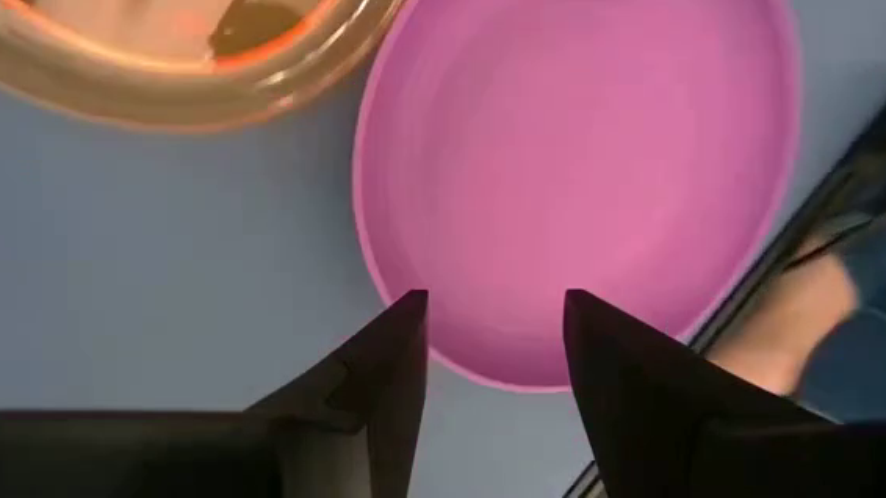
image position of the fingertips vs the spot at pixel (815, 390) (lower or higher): Higher.
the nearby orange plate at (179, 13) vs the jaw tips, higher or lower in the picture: Higher.
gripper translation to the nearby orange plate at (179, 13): Left by 3.5 inches, up by 2.5 inches and forward by 2.5 inches.
